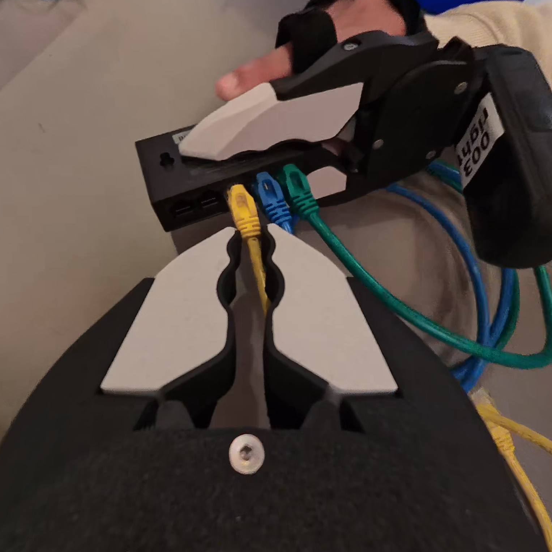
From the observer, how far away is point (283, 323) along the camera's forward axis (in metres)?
0.080

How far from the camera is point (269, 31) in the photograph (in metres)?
0.236

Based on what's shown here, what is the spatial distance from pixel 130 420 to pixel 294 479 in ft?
0.107

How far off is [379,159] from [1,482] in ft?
0.626

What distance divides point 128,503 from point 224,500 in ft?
0.047

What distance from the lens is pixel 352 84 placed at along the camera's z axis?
12.8cm

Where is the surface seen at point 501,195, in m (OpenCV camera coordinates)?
(0.095, -0.035, 0.130)

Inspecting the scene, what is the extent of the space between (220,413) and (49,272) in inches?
5.68

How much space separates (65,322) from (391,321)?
7.57 inches

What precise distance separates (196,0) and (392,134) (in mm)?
222

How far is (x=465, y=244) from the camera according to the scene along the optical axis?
225mm

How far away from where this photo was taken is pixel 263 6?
0.239 metres

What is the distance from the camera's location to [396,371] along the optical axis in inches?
2.80

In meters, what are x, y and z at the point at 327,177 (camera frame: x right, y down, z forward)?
(0.030, -0.061, 0.175)

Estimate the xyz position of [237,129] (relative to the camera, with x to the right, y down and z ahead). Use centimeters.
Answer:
(-1.9, -7.0, 13.1)

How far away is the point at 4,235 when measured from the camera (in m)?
0.178

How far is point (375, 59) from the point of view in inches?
4.75

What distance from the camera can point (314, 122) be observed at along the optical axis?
139 mm
